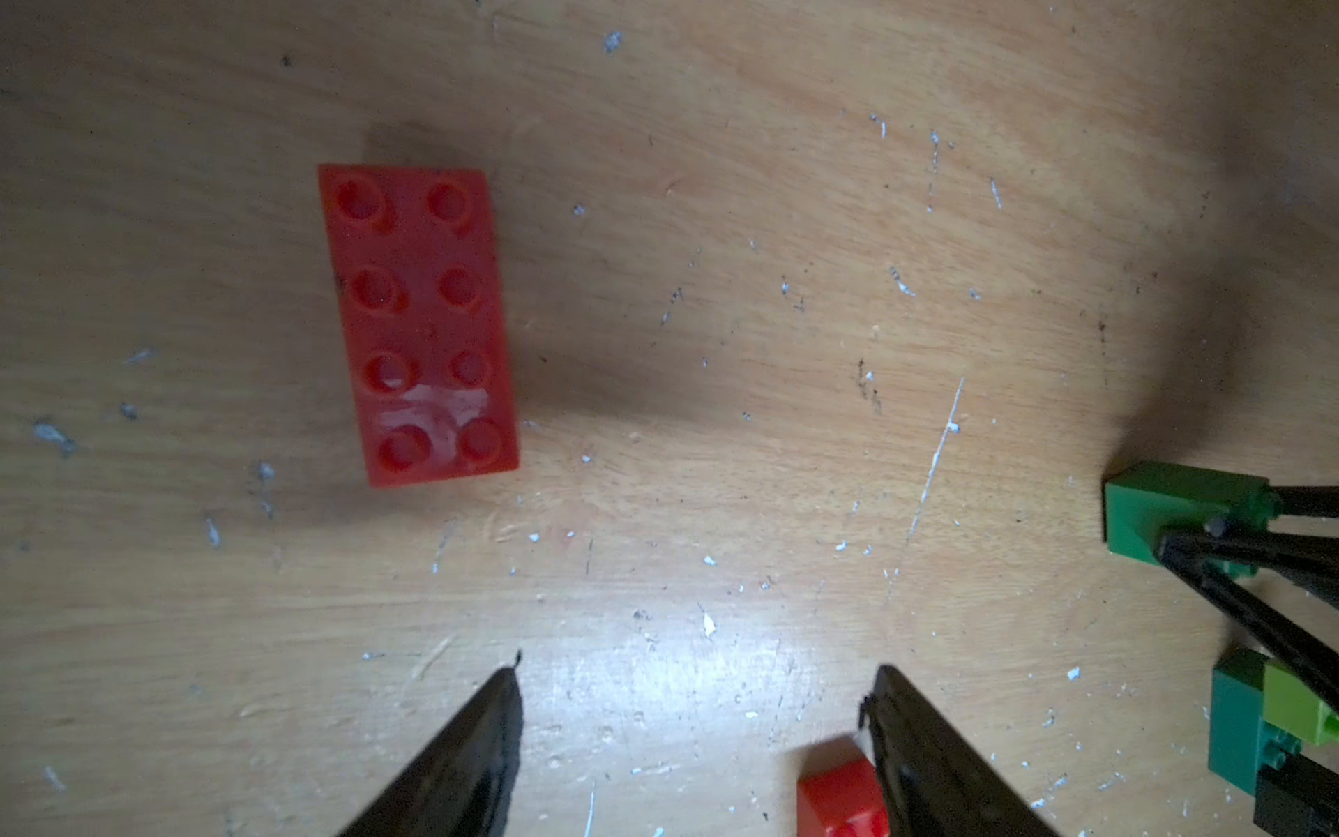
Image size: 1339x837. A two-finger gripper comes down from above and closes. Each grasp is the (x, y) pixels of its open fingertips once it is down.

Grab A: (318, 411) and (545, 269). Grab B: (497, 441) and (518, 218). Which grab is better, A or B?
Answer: A

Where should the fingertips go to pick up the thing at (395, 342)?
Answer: [[310, 340], [552, 326]]

